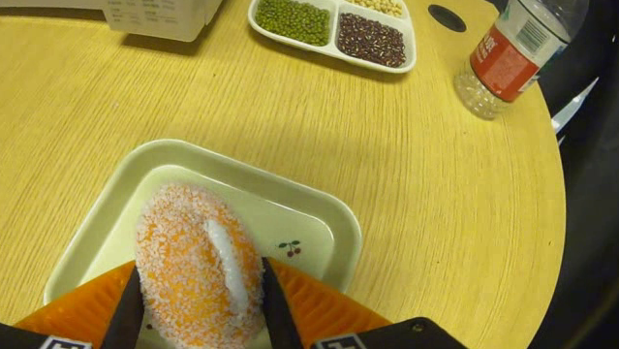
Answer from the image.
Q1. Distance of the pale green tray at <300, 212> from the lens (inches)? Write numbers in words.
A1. eight inches

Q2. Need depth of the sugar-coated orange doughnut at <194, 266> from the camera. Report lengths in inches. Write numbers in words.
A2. five inches

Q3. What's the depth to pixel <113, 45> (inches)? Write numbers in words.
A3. eight inches

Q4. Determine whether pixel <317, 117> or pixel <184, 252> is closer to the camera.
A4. pixel <184, 252>

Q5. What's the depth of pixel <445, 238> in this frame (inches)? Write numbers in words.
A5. nine inches

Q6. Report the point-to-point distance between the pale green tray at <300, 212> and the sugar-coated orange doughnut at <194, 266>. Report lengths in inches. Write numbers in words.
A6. three inches

